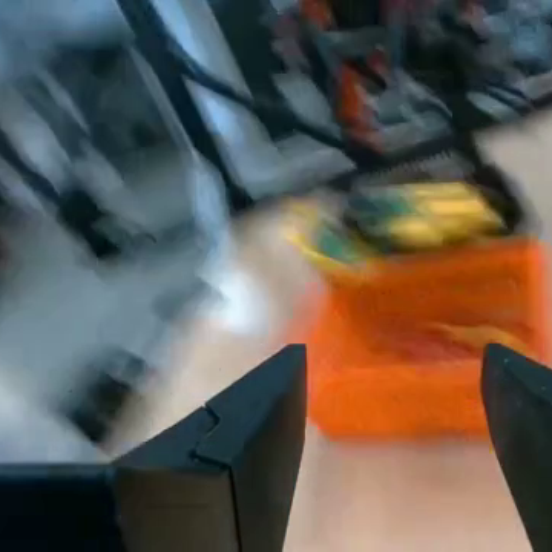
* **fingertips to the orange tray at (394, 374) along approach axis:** 13.3 centimeters
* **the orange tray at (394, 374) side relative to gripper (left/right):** Right
